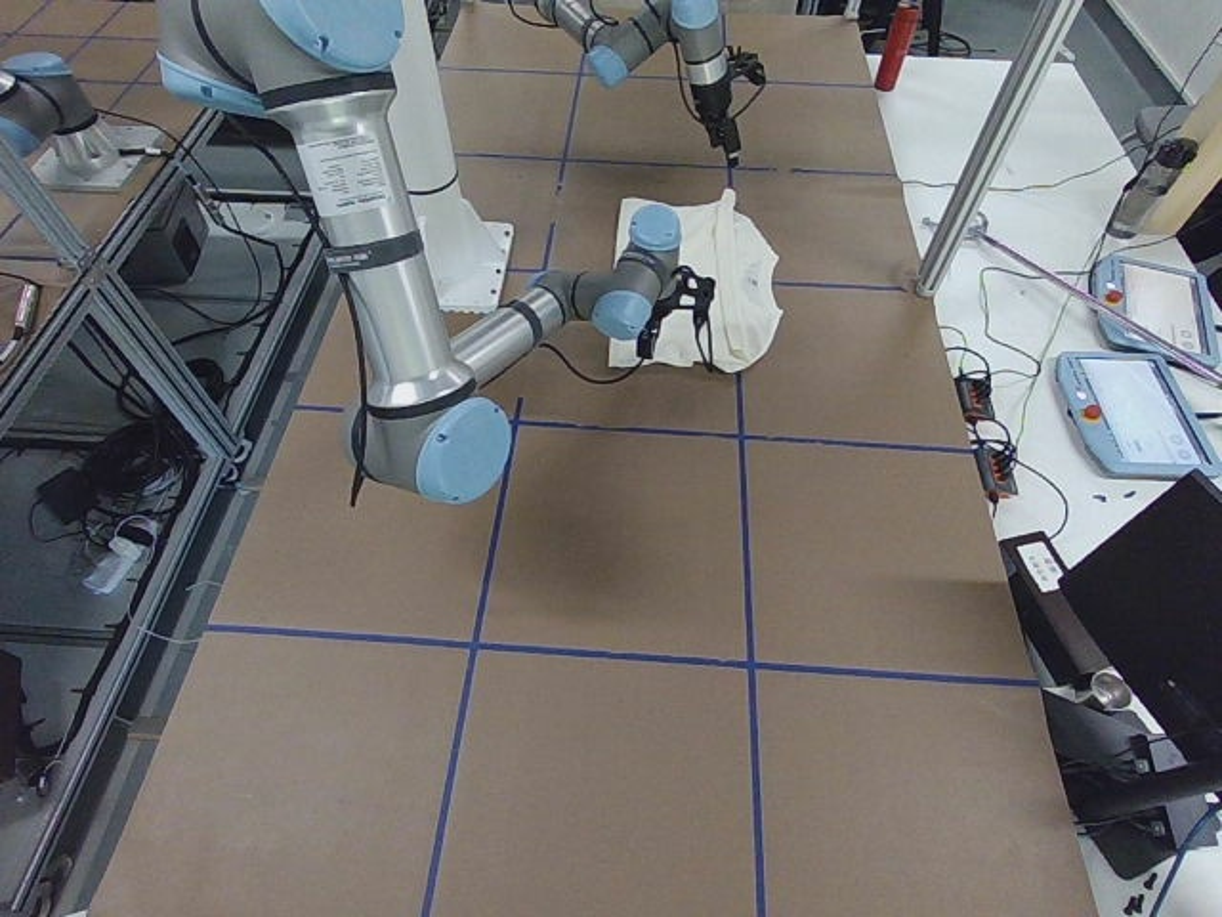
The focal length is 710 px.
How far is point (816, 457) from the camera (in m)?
1.21
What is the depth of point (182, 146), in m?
1.81
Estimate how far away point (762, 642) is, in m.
1.02
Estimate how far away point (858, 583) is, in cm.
107.8
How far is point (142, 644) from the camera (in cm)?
178.1
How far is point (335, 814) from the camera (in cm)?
89.4
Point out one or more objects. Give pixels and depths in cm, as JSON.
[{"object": "black monitor", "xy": [1142, 614], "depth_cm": 88.3}, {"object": "grey aluminium frame post", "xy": [988, 165], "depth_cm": 118.5}, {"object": "red cylinder bottle", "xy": [904, 29], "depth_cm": 196.2}, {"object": "black box under rack", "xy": [167, 253], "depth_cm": 241.4}, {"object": "reacher grabber stick", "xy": [980, 230], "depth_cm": 169.2}, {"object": "aluminium frame rack", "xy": [182, 293], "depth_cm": 245.2}]
